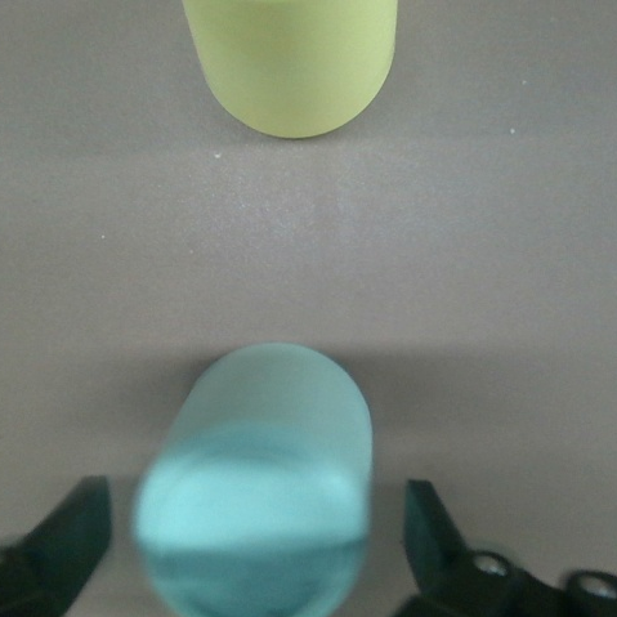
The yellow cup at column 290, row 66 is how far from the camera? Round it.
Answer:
14 centimetres
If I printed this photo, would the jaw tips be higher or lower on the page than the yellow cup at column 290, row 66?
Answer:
Lower
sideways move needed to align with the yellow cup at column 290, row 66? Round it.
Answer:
Right: 1 centimetre
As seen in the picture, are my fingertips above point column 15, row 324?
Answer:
No
